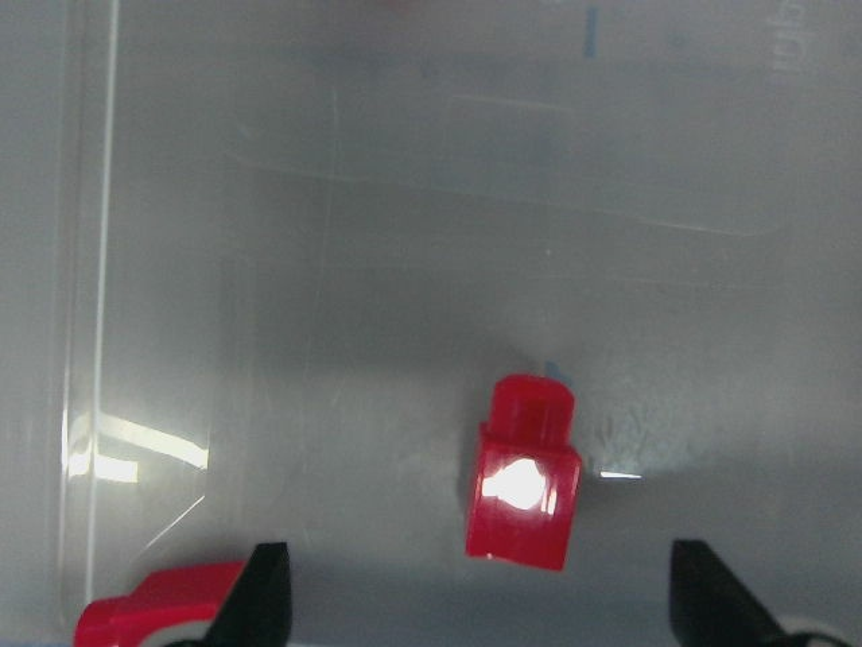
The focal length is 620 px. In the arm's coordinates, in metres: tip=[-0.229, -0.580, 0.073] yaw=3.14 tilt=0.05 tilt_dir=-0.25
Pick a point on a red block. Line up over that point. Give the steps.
Red block: pixel (528, 465)
Spot straight below the gripper: (479, 498)
Offset right in the image ≈ 0.015 m
Offset up in the image ≈ 0.011 m
Image right, in the arm's axes = (cos(yaw), sin(yaw)) = (cos(3.14), sin(3.14)) = (-1.000, 0.002)
Image up, in the arm's axes = (-sin(yaw), cos(yaw)) = (-0.002, -1.000)
Move = offset right · image right + offset up · image up = 0.015 · (-1.000, 0.002) + 0.011 · (-0.002, -1.000) = (-0.015, -0.011) m
Target = tip + move = (-0.229, -0.580) + (-0.015, -0.011) = (-0.244, -0.591) m
Distance to move = √((-0.015)² + (-0.011)²) = 0.019 m
Lined up before the move (within 0.02 m)? 0.019 < 0.02, so yes
